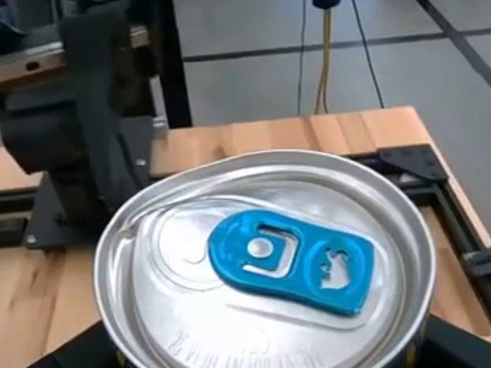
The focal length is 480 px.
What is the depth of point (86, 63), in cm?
19.4
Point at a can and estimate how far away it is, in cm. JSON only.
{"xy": [264, 273], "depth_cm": 7.3}
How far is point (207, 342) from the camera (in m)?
0.068
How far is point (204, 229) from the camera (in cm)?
8.0
